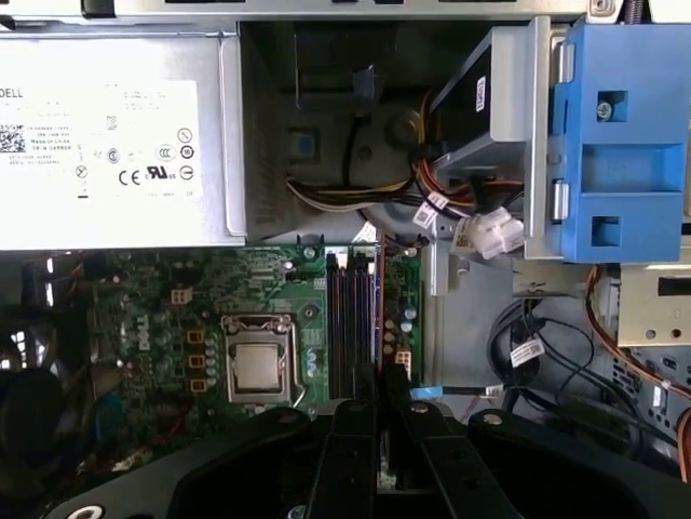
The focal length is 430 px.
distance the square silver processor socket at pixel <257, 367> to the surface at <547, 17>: 26.5 cm.
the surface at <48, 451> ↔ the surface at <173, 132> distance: 19.0 cm.
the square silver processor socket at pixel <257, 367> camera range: 31.0 cm.
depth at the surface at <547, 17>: 14.6 cm.
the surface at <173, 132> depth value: 15.7 cm.
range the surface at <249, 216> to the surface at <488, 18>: 11.2 cm.
